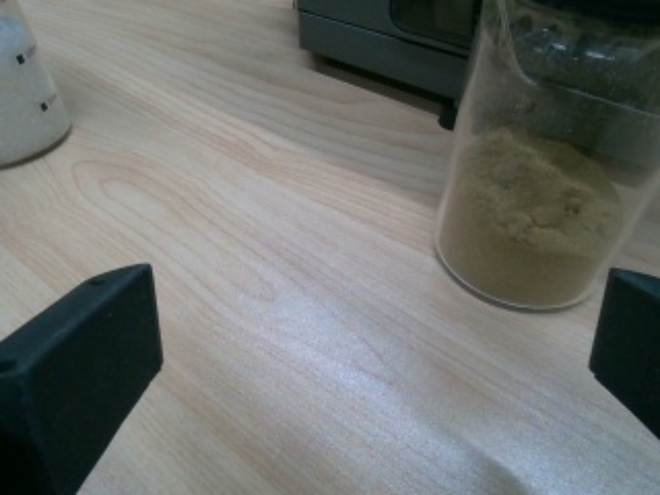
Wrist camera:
In this picture, how far from the camera is the surface at (557, 403)?
Its depth is about 6.5 in.
How much distance separates the camera from the surface at (537, 176)?
It's roughly 5.9 in from the lens.
how far away is the surface at (493, 203) from the camera in this shot
It's 6.5 in away.
Compute the norm of the vector from the surface at (370, 430) to the surface at (508, 38).
Approximately 5.3 in.
